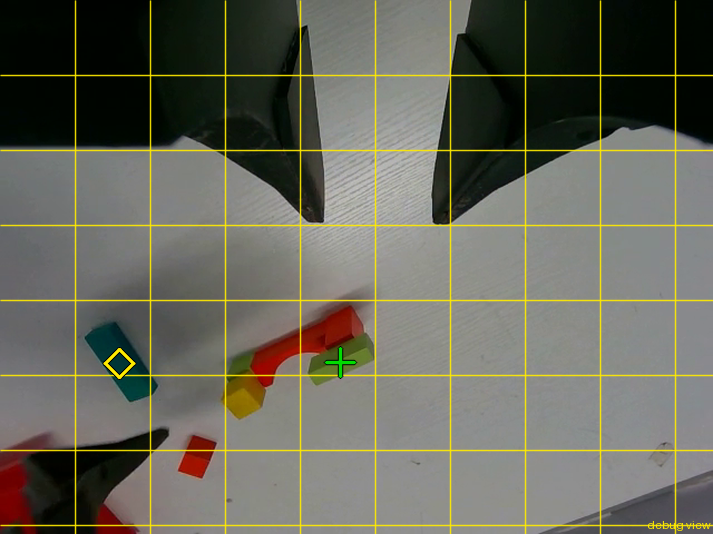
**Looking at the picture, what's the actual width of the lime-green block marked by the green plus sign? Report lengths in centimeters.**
2.2

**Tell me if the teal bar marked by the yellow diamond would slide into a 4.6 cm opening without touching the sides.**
Yes.

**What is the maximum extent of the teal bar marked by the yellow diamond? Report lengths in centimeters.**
7.8

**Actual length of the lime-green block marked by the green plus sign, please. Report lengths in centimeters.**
5.3

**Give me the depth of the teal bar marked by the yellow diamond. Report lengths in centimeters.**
38.7

